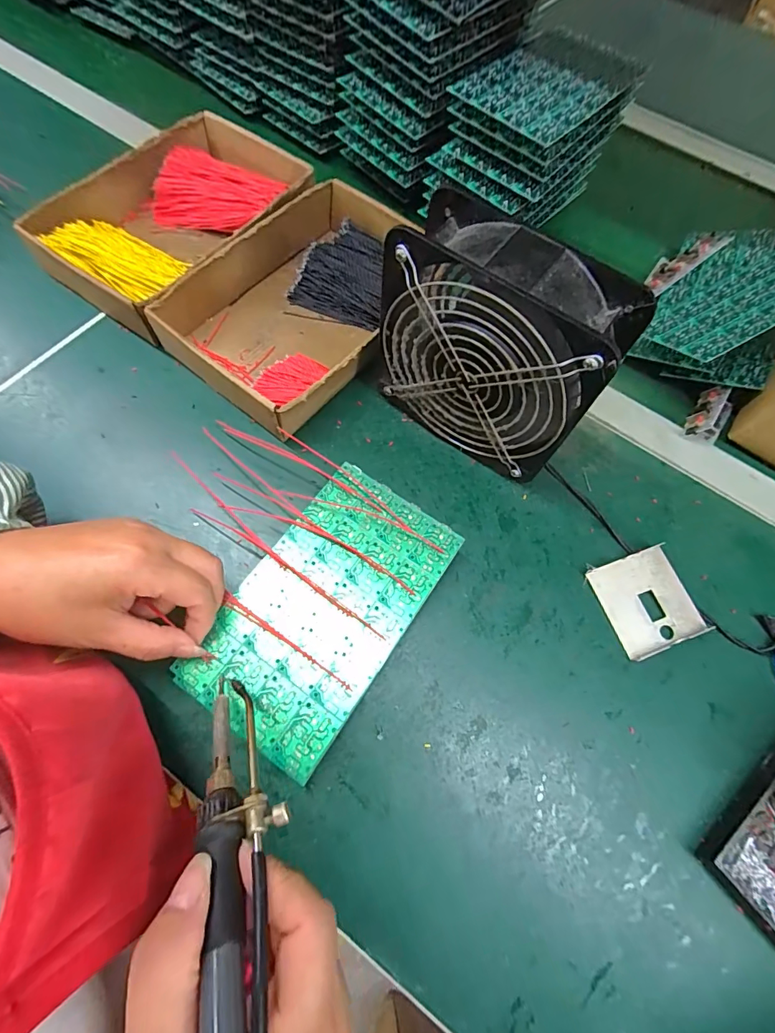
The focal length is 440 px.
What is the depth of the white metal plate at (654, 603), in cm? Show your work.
Opposite edges: (623, 557), (671, 648)
Physical size ≈ 7.6 cm
Size in pixels = √((671 − 623)² + (648 − 557)²) = 103 px
Distance = focal length × physical size ÷ size in pixels = 440 × 7.6 ÷ 103 = 32.5 cm
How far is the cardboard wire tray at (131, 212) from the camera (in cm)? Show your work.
Opposite edges: (242, 128), (77, 296)
Physical size ≈ 22.0 cm
Size in pixels = √((242 − 77)² + (296 − 128)²) = 235 px
Distance = focal length × physical size ÷ size in pixels = 440 × 22.0 ÷ 235 = 41.2 cm
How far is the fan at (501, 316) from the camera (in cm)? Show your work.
Opposite edges: (385, 236), (615, 375)
Physical size ≈ 18.9 cm
Size in pixels = √((615 − 385)² + (375 − 236)²) = 269 px
Distance = focal length × physical size ÷ size in pixels = 440 × 18.9 ÷ 269 = 30.9 cm
